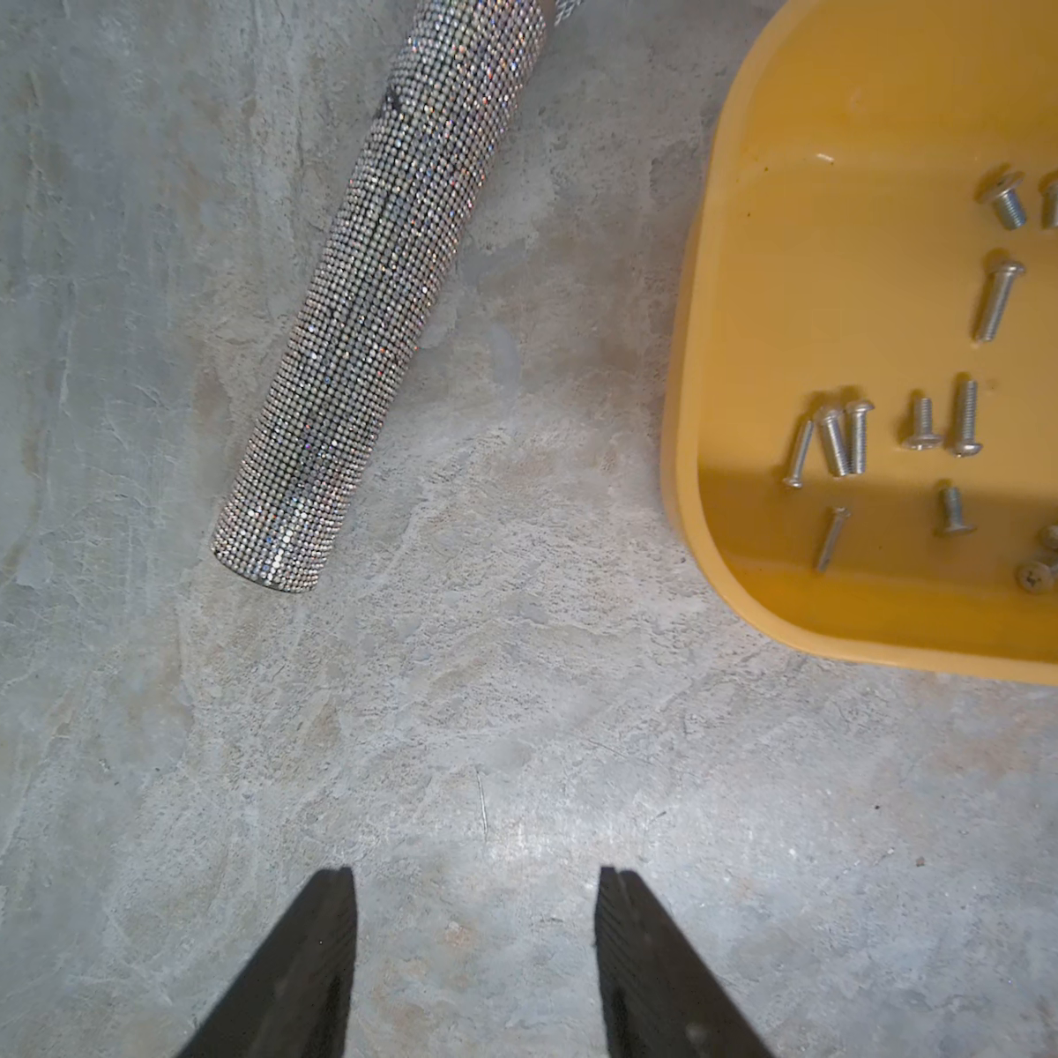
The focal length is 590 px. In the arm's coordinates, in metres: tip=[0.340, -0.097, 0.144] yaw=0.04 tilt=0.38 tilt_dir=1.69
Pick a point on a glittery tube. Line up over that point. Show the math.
Glittery tube: pixel (379, 303)
Going straight down, the gripper lands at: (494, 658)
Gap right in the picture ≈ -0.035 m
Gap up in the picture ≈ 0.112 m
Picture right, in the arm's axes = (cos(yaw), sin(yaw)) = (cos(0.04), sin(0.04)) = (0.999, 0.040)
Picture up, in the arm's axes = (-sin(yaw), cos(yaw)) = (-0.040, 0.999)
Move = gap right * picture right + gap up * picture up = -0.035 * (0.999, 0.040) + 0.112 * (-0.040, 0.999) = (-0.039, 0.110) m
Goal = tip + move = (0.340, -0.097) + (-0.039, 0.110) = (0.301, 0.013) m
Distance to move = sqrt((-0.039)^2 + 0.110^2) = 0.117 m
Lined up before moving (within 0.02 m)? 0.117 >= 0.02, so no
